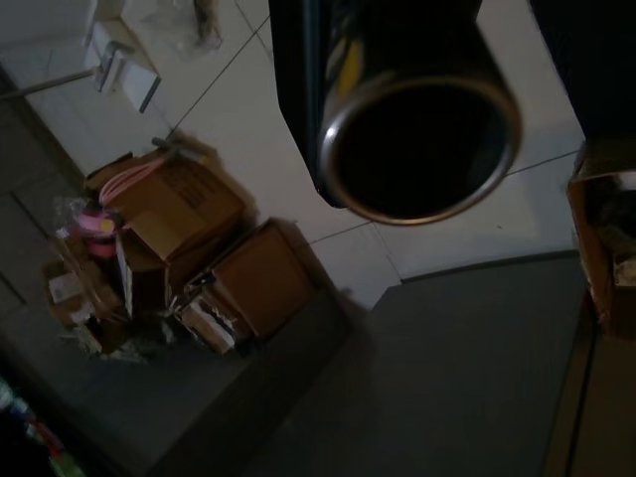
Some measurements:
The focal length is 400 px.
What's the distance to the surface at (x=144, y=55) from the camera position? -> 125.5 cm
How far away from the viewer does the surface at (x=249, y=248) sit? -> 121.0 cm
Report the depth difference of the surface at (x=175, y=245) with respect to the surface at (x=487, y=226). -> 30.6 cm
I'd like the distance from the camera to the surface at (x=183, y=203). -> 126.7 cm
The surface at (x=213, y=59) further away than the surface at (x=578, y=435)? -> yes
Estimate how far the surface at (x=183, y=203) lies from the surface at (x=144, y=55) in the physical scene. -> 49.9 cm
